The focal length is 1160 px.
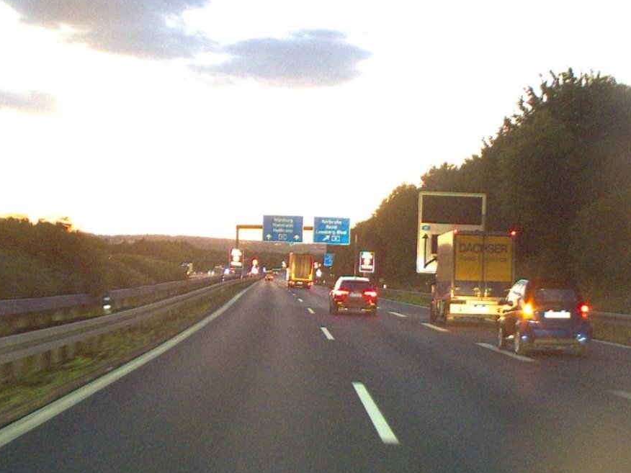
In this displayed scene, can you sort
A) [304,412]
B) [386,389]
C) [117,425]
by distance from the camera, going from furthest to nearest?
[386,389], [304,412], [117,425]

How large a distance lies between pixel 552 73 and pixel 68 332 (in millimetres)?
64208

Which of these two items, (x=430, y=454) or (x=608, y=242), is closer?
(x=430, y=454)

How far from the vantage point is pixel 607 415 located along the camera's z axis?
13457 millimetres

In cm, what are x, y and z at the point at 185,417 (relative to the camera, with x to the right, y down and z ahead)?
(-144, 192, 1280)

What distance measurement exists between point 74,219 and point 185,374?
4864mm

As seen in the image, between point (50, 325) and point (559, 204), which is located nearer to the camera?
point (50, 325)

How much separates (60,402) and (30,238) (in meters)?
6.67

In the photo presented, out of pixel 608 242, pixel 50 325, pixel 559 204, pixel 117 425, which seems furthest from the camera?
pixel 559 204

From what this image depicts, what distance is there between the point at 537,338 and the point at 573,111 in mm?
52388

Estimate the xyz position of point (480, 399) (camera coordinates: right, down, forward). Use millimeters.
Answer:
(2148, 2032, 15126)

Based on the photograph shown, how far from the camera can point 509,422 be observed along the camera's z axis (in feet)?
42.0

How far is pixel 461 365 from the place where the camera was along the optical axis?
68.7 ft

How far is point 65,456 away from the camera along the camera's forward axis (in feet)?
32.7

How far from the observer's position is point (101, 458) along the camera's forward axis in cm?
995

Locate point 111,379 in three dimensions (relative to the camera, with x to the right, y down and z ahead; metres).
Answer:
(-3.05, 2.04, 17.32)

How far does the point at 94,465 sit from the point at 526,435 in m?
4.42

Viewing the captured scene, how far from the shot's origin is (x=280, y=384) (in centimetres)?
1703

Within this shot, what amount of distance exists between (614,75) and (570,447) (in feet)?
215

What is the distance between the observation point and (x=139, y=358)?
2237 cm

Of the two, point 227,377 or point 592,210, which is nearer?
point 227,377

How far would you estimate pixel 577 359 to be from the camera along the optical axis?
23.0m

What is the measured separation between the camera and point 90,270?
21862mm
